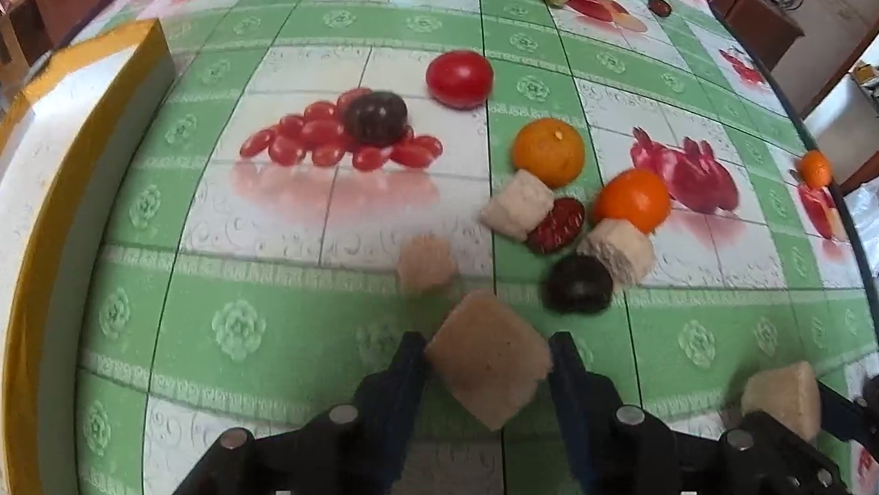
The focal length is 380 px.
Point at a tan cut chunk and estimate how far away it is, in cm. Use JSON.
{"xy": [489, 355], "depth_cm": 10.6}
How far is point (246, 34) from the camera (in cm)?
18.6
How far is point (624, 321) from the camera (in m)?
0.148
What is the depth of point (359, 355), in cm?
12.1
